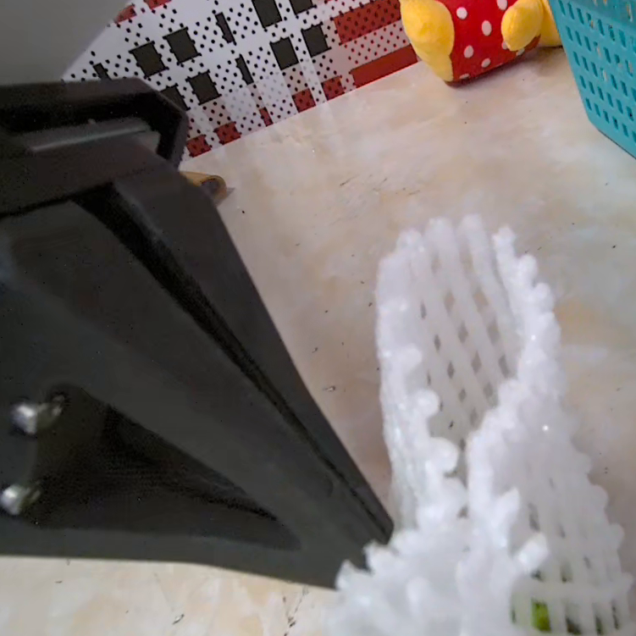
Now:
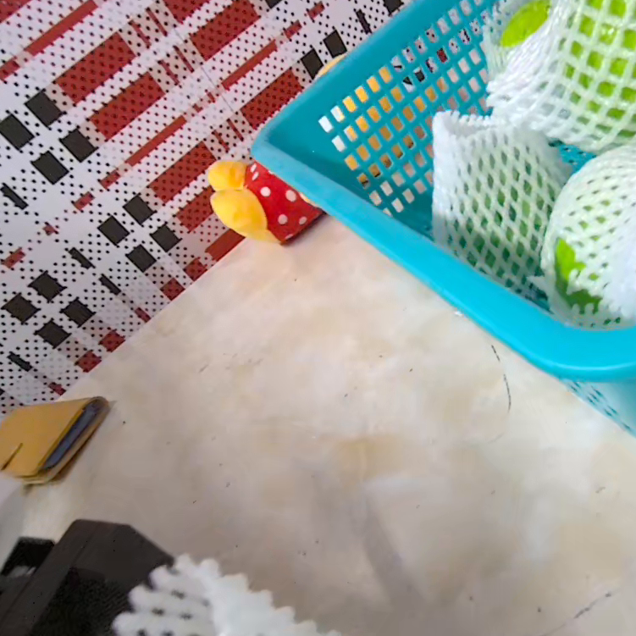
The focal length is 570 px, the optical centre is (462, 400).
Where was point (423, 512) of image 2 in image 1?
[627, 397]
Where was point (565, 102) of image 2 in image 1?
out of view
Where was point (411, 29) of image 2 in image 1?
out of view
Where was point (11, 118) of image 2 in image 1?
out of view
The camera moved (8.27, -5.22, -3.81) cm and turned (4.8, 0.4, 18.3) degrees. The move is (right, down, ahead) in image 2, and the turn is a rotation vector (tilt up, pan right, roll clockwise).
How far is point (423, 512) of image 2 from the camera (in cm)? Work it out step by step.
Same point in image 1: (627, 397)
Lens distortion: small, but non-square pixels can throw off triangulation
Depth by eye ≈ 26.8 cm
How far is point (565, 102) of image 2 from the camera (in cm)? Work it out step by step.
Same point in image 1: out of view, so can't triangulate
Depth by eye ≈ 23.2 cm
